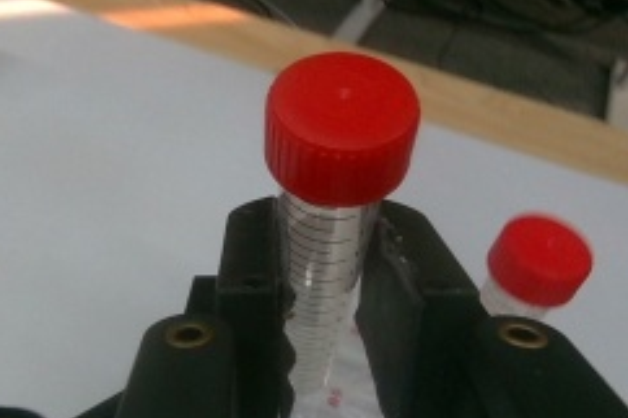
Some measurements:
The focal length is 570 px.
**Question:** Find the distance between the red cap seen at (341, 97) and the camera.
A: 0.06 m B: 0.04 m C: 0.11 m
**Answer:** A: 0.06 m

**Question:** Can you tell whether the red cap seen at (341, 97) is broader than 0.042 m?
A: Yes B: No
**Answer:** B: No

